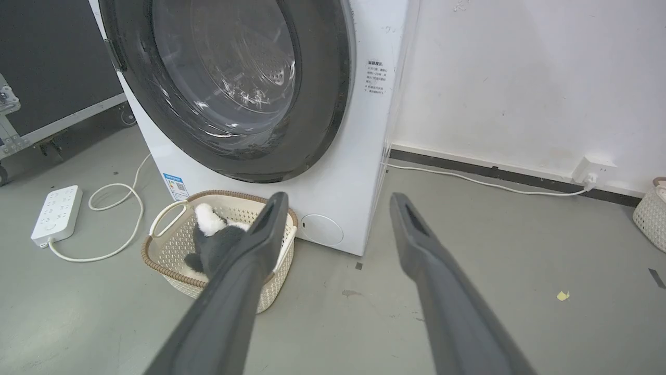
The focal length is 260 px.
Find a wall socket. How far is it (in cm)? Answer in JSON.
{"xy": [595, 164], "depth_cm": 80.0}
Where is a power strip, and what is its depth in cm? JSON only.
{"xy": [56, 220], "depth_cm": 72.1}
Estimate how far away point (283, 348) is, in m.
0.51
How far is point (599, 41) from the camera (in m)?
0.65
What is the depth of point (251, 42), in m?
0.45
